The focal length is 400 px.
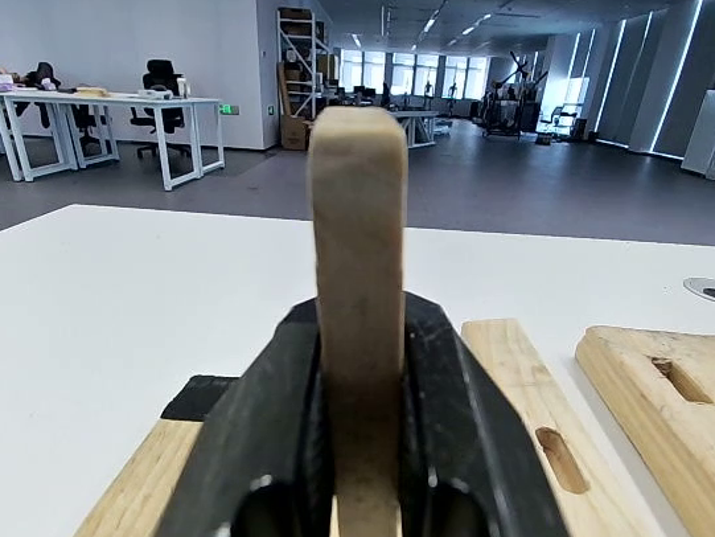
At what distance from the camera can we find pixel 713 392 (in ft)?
0.529

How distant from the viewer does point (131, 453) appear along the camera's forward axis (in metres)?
0.164

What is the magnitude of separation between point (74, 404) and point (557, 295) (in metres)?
0.310

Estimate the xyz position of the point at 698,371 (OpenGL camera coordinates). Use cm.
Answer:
(15.6, -4.7, -17.4)

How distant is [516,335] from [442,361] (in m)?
0.157

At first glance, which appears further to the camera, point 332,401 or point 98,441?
point 98,441

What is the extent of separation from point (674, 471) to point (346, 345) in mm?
164

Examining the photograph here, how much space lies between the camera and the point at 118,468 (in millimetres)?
156

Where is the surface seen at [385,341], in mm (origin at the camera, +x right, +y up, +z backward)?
(4, -11, -62)

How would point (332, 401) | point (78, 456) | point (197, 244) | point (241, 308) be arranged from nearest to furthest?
point (332, 401) → point (78, 456) → point (241, 308) → point (197, 244)

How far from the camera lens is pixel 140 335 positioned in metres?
0.240

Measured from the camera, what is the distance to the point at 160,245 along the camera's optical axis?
365 mm

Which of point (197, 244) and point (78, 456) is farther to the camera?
point (197, 244)

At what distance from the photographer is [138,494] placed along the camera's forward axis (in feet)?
0.433

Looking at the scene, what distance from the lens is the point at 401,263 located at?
59 mm

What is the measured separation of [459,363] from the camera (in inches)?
2.52

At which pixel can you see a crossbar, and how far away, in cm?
(358, 277), 6.0 cm

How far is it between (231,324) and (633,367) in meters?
0.220
